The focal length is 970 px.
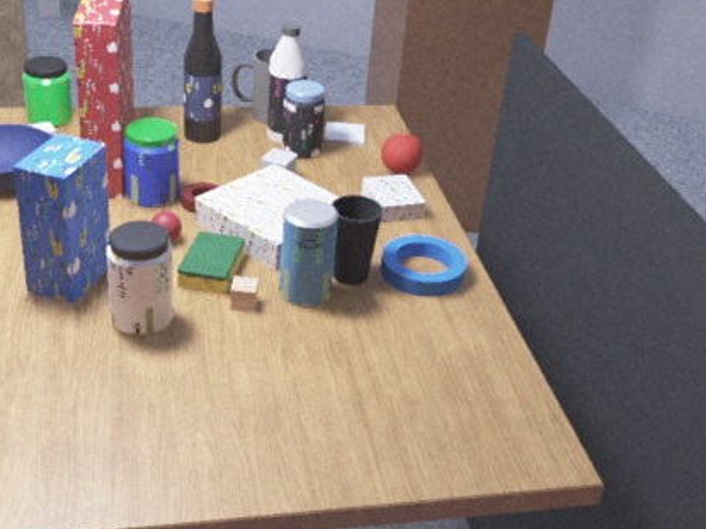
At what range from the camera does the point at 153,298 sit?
1.109m

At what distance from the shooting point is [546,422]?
1073 mm

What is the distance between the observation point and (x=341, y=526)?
0.960 meters

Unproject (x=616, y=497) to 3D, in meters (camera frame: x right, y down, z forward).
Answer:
(0.381, 0.336, 1.431)

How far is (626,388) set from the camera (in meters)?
1.383

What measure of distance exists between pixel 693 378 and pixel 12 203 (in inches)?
36.79

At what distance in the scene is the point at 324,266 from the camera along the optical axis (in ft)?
3.880

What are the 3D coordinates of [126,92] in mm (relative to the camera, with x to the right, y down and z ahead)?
(-331, -251, 1410)

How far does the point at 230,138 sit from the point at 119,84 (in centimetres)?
29.1

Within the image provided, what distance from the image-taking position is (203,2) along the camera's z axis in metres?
1.441

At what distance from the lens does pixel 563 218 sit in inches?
61.32

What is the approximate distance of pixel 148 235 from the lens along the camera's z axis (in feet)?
3.602

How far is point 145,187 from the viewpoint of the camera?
1.353 meters

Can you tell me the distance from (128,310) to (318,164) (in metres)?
0.510

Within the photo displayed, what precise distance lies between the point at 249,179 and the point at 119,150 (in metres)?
0.184

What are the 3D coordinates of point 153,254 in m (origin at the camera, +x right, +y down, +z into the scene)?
(-0.221, -0.012, 1.080)
